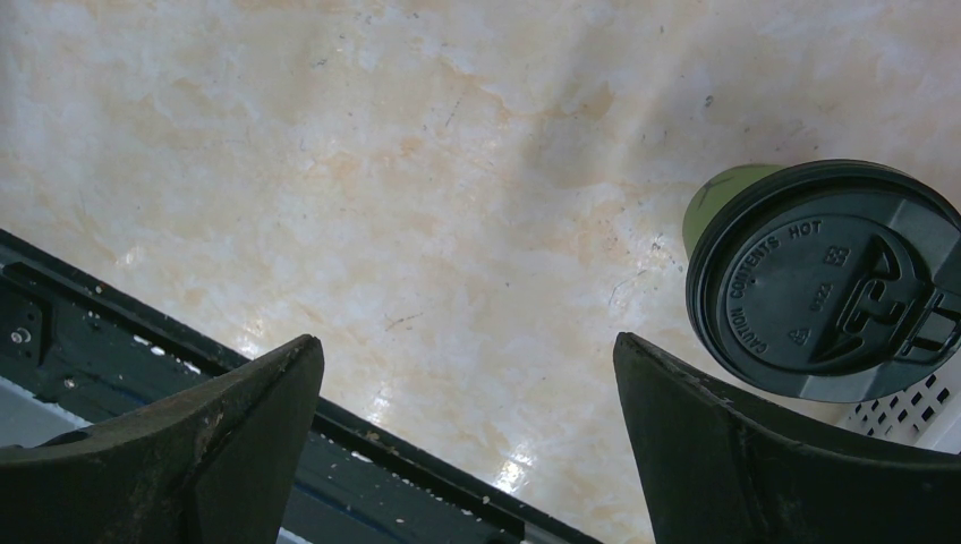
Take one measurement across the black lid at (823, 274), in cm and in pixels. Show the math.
True span: about 8.6 cm
Edges: (823, 161), (823, 399)
Apparent span = 399 - 161 = 238 px
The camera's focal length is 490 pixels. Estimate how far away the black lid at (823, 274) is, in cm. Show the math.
Distance from the camera = focal length * true span / apparent span = 490 * 8.6 / 238 = 17.7 cm
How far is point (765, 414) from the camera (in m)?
0.09
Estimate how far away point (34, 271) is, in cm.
40.2
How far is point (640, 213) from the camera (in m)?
0.28
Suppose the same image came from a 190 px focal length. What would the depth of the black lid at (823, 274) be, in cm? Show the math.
Distance from the camera = focal length * true span / apparent span = 190 * 8.6 / 238 = 6.9 cm
